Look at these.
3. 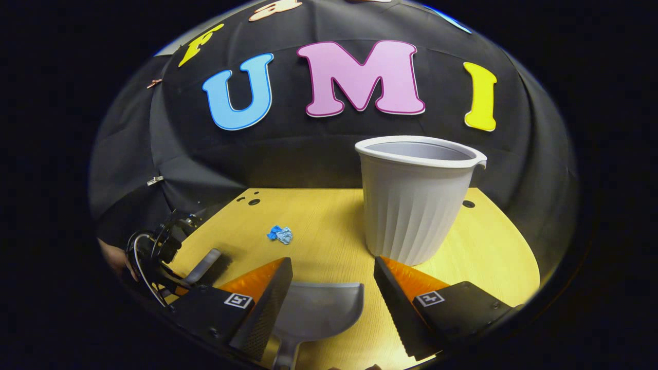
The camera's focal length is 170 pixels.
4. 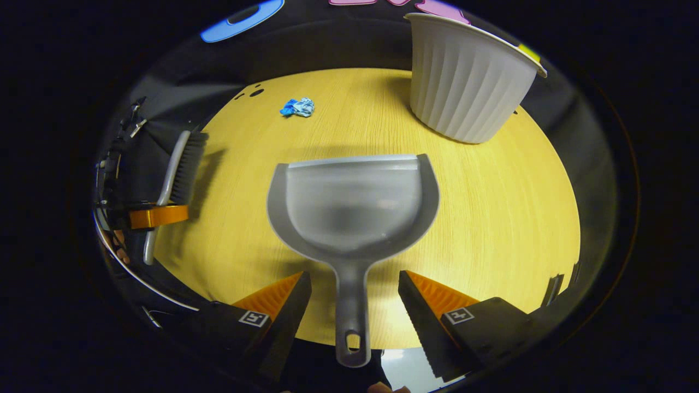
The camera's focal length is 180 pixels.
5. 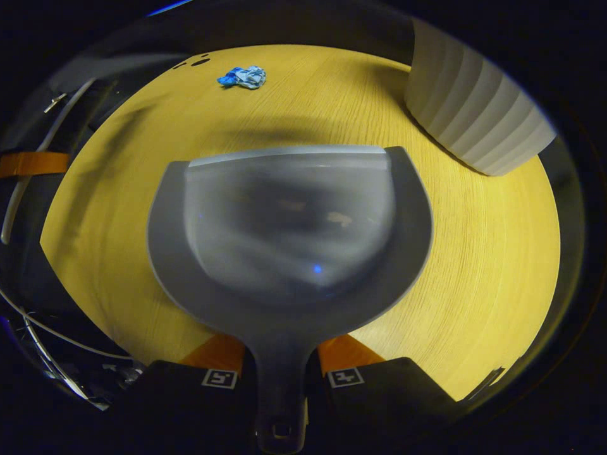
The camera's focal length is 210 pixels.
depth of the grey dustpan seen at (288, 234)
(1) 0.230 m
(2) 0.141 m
(2) 0.141 m

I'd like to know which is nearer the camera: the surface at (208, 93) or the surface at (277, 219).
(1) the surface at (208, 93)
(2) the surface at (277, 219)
(2) the surface at (277, 219)

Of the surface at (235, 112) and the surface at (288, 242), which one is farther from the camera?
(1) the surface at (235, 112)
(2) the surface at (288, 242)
(1) the surface at (235, 112)

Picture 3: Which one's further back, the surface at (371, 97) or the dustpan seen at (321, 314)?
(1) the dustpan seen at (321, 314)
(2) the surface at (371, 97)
(2) the surface at (371, 97)

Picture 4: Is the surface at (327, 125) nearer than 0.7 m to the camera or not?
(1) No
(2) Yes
(2) Yes

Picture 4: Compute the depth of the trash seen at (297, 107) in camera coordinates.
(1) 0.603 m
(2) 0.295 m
(2) 0.295 m

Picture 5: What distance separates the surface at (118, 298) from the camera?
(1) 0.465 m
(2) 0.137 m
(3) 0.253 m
(2) 0.137 m

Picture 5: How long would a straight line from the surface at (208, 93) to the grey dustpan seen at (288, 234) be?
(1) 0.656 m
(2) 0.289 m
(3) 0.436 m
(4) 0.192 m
(2) 0.289 m

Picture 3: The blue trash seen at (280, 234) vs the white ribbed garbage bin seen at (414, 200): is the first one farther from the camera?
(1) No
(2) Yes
(2) Yes

